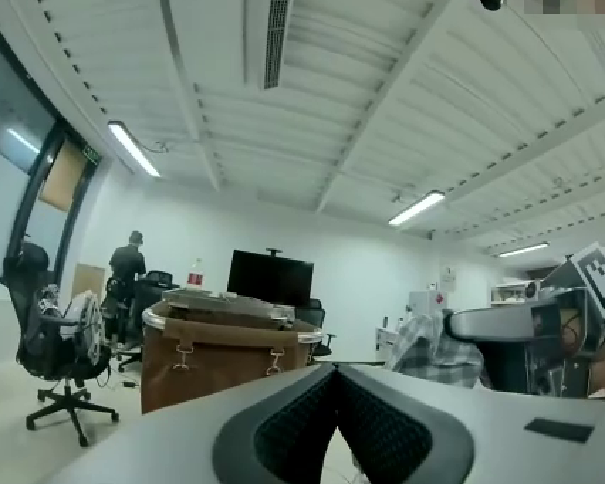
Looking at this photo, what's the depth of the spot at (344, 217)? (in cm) Its depth is about 403.4 centimetres.
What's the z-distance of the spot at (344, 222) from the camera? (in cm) About 401.1 centimetres from the camera.
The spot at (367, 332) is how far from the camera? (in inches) Approximately 140.6 inches.
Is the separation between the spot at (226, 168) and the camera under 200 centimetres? No
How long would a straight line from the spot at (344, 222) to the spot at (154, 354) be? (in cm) 385.5 centimetres or so.
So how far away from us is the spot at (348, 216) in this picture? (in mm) It's roughly 4049 millimetres from the lens.
